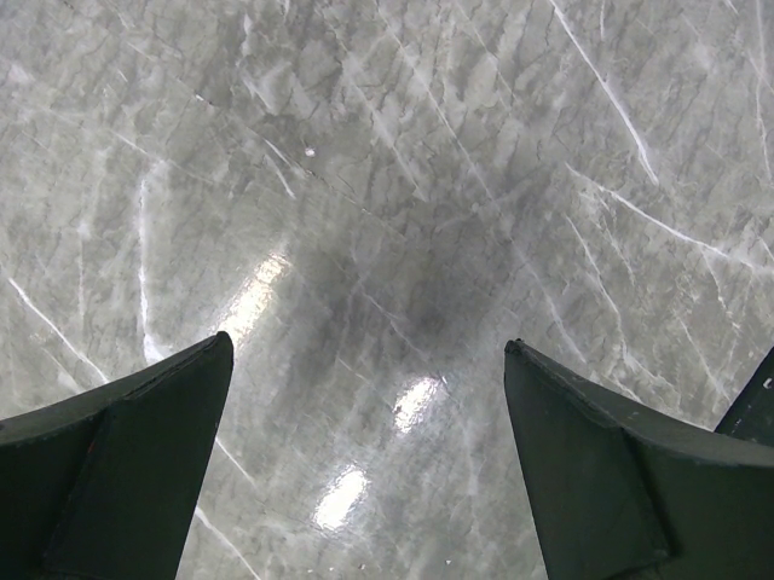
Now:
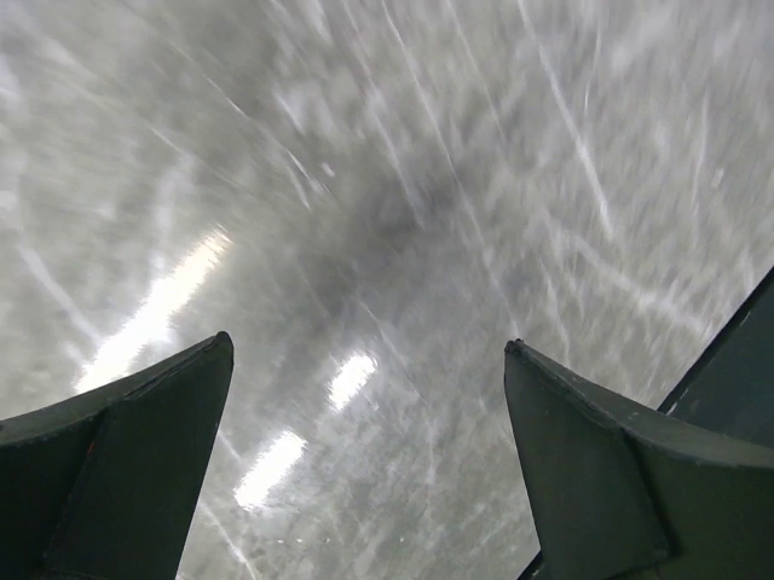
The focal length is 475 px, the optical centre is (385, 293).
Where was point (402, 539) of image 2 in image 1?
[448, 561]
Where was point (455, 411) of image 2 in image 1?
[492, 408]
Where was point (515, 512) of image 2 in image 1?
hidden
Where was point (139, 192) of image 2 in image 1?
[114, 204]
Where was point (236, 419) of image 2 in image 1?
[245, 438]
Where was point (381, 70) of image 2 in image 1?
[355, 33]
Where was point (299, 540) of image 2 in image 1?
[331, 568]
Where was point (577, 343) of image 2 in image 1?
[631, 314]
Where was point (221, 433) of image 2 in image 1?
[231, 454]
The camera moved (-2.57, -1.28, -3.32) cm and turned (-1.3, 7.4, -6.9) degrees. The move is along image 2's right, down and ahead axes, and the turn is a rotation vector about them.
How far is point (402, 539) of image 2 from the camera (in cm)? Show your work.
Match in image 1: (448, 561)
Lens distortion: small
Corrected for the turn = (448, 561) rotated by (1.3, -7.4, 6.9) degrees = (355, 548)
Disparity in x = 355 − 402 = -47 px
Pixels from centre = 355 − 385 = -30 px
Depth = (focal length × move right − pixels from centre × move ahead) / disparity = (475 × (-2.57) − (-30) × (-3.32)) / (-47) = (-1220.75 − 99.6) / (-47) = -1320.35 / (-47) = 28.1 cm
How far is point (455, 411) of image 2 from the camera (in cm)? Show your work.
Match in image 1: (492, 408)
Lens distortion: small
Corrected for the turn = (492, 408) rotated by (1.3, -7.4, 6.9) degrees = (415, 403)
Disparity in x = 415 − 455 = -40 px
Pixels from centre = 415 − 385 = 30 px
Depth = (focal length × move right − pixels from centre × move ahead) / disparity = (475 × (-2.57) − 30 × (-3.32)) / (-40) = (-1220.75 − (-99.6)) / (-40) = -1121.15 / (-40) = 28.0 cm
